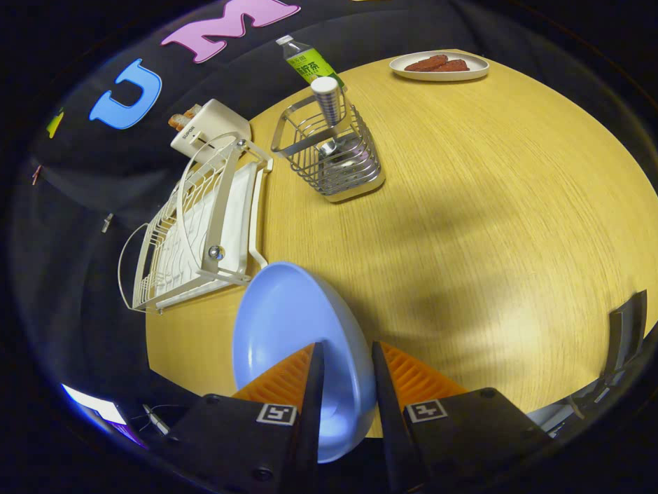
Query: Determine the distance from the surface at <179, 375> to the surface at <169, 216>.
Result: 45.0 cm
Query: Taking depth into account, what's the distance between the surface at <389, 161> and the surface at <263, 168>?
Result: 22.3 cm
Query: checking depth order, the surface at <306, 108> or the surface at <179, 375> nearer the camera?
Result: The surface at <179, 375>
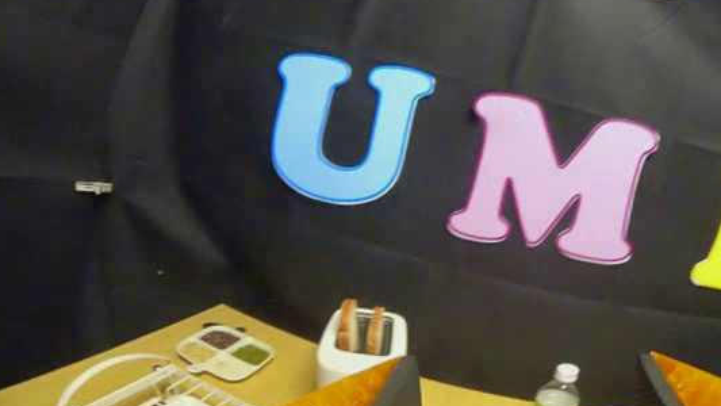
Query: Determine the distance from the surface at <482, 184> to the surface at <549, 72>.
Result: 26.5 cm
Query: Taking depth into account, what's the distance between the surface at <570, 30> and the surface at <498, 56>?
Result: 14.7 cm
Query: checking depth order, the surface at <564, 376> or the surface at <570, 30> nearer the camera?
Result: The surface at <564, 376>
